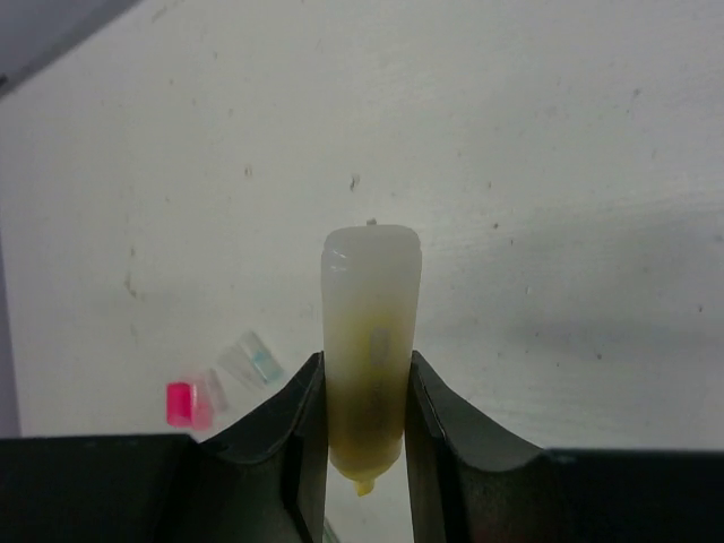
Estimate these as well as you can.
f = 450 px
which one is more distant the point at (x=464, y=335) or the point at (x=639, y=326)
Use a full sentence.

Looking at the point at (x=464, y=335) and the point at (x=639, y=326), the one further back is the point at (x=464, y=335).

distance the point at (x=464, y=335) and the point at (x=249, y=283)
No need to be exact. Use a full sentence.

Going straight from the point at (x=464, y=335) to the point at (x=249, y=283) covers 6 in.

Say the depth of the point at (x=249, y=283). No need to be exact. Use a full sentence.

The point at (x=249, y=283) is at a depth of 12 in.

I want to know how far the point at (x=671, y=414) is from the camera. No need to be exact. Use a full sentence.

The point at (x=671, y=414) appears at a camera distance of 7 in.

the depth at the point at (x=645, y=370)? No need to be exact. Use a full sentence.

The range from the camera to the point at (x=645, y=370) is 7 in.

Which is the more faraway one, the point at (x=209, y=130) or the point at (x=61, y=382)? Use a full sentence.

Seen from the camera, of the point at (x=209, y=130) and the point at (x=61, y=382) the further one is the point at (x=61, y=382).

